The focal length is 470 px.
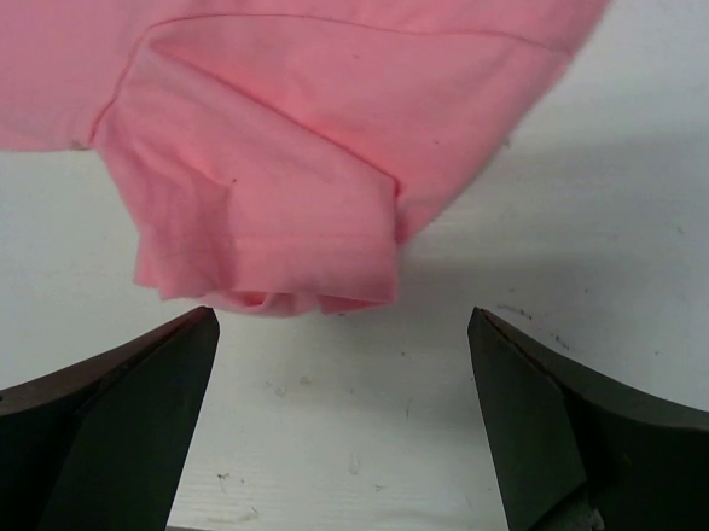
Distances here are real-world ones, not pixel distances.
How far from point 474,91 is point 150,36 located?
0.390ft

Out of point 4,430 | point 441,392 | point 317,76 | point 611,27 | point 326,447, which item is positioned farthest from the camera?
point 326,447

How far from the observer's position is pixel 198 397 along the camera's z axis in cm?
13.6

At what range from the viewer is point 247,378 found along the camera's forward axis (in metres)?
0.23

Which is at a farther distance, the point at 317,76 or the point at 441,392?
the point at 441,392

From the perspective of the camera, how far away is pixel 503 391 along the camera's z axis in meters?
0.12

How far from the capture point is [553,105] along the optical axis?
0.16 meters

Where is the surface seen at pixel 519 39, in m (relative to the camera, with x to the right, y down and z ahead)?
(0.055, -0.075, 0.155)

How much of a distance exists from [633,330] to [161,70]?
0.683ft

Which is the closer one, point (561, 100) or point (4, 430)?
point (4, 430)

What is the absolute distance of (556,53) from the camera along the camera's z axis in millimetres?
155

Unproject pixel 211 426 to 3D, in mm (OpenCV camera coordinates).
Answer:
(-76, 86, 251)

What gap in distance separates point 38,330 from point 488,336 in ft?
0.80

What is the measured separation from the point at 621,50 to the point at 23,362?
0.32m

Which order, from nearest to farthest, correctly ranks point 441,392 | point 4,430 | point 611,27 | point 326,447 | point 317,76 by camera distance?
point 4,430
point 611,27
point 317,76
point 441,392
point 326,447

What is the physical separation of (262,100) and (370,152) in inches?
1.83

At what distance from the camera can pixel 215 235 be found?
19.4 cm

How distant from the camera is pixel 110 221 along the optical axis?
0.724 feet

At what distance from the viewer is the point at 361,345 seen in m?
0.21

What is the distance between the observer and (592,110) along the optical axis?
0.521 feet

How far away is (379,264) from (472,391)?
0.08m

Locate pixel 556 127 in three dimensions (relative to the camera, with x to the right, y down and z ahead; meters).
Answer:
(0.070, -0.048, 0.163)
